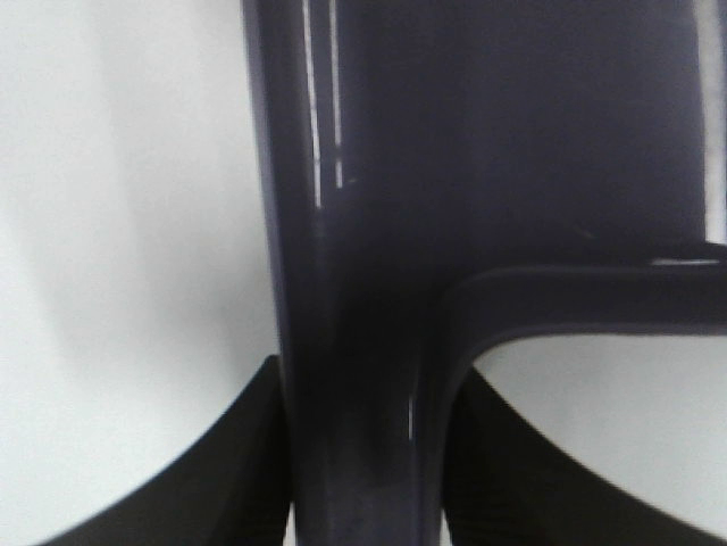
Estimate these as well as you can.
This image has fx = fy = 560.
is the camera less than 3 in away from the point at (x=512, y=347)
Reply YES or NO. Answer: NO
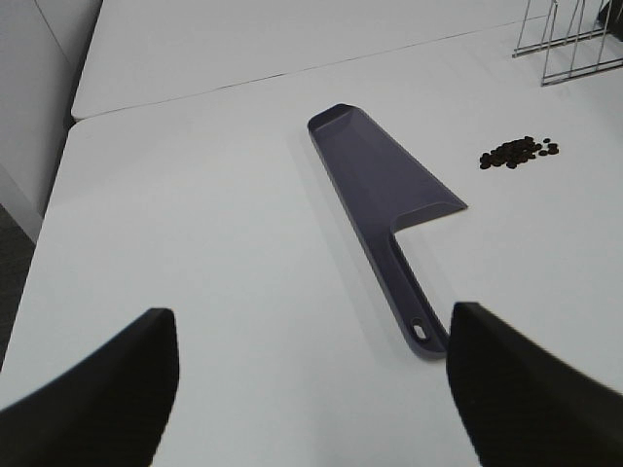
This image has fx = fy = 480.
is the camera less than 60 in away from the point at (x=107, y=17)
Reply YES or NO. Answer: YES
